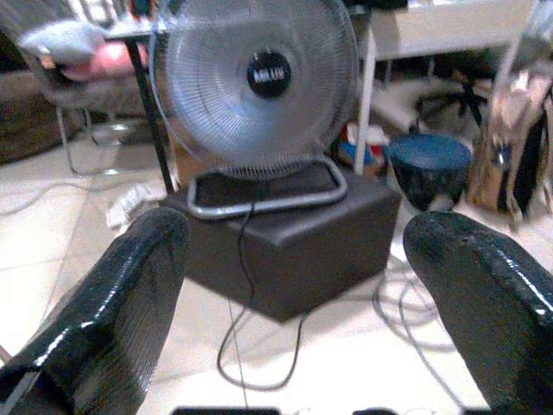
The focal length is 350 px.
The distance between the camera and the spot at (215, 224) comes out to 34.7 inches.
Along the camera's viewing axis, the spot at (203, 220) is 35.3 inches out.
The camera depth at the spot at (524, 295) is 2.4 inches.
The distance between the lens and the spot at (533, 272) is 2.6 inches.
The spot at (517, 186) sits 45.8 inches from the camera.
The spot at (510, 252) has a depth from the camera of 2.8 inches.
